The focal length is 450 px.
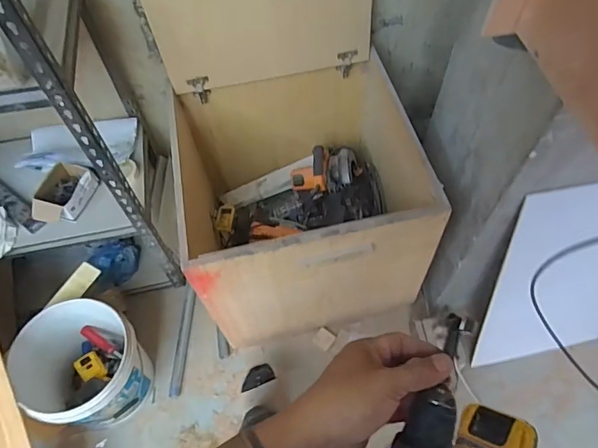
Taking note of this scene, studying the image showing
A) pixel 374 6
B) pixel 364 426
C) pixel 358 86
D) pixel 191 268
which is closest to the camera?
pixel 364 426

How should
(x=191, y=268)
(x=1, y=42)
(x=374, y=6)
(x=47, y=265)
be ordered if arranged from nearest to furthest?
(x=1, y=42), (x=191, y=268), (x=374, y=6), (x=47, y=265)

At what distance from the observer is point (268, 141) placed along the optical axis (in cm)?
161.2

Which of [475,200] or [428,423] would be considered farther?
[475,200]

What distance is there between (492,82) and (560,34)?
445 millimetres

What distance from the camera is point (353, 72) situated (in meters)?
1.36

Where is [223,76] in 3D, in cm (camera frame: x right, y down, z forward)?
(-21.5, -42.7, 129.7)

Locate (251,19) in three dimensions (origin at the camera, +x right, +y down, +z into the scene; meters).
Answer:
(-0.124, -0.545, 1.188)

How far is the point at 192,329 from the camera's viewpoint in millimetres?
1514

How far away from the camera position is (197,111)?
4.581 ft

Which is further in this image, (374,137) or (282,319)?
(374,137)

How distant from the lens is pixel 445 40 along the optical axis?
1.39m

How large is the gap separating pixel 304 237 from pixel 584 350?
107.2 centimetres

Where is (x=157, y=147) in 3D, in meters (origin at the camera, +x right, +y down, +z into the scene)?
(-0.461, -0.250, 1.487)

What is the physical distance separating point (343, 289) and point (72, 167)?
848 mm

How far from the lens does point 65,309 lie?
4.288 ft

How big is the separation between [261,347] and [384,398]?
3.890 feet

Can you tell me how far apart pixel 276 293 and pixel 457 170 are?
57.7cm

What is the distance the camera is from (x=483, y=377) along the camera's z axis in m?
1.35

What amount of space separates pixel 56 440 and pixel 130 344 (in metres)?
0.40

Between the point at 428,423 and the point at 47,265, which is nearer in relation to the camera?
the point at 428,423

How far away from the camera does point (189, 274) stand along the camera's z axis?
3.249ft

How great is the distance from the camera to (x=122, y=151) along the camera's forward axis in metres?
1.32
